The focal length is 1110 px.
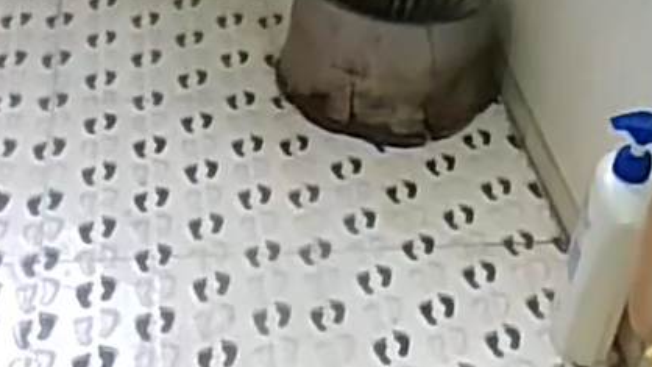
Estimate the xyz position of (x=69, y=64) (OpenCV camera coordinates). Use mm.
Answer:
(-340, -158, 1491)

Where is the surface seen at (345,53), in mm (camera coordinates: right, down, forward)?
(24, -162, 1392)

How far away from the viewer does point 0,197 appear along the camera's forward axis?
50.34 inches

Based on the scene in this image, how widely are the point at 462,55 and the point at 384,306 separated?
1.210 ft

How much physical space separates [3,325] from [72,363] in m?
0.085

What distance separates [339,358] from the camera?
3.714 ft

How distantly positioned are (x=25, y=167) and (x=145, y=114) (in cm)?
16.9

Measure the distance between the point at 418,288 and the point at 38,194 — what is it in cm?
44.8

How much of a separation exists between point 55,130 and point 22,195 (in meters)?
0.125

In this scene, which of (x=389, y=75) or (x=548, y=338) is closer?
(x=548, y=338)

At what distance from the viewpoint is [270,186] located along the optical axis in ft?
4.392

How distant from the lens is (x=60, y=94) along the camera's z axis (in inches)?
56.40

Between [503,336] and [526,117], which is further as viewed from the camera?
[526,117]

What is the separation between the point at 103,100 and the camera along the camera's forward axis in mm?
1431

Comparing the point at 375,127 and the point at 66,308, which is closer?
the point at 66,308

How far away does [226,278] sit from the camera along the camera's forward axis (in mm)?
1213

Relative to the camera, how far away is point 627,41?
111.8 centimetres

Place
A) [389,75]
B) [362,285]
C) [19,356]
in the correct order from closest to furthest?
[19,356]
[362,285]
[389,75]

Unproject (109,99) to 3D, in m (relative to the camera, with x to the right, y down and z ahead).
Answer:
(-0.276, -0.108, 1.435)

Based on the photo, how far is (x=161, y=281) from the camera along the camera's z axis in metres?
1.200

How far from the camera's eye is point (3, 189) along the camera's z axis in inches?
50.74

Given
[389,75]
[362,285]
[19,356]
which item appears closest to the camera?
[19,356]

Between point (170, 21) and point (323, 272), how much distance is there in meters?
0.534
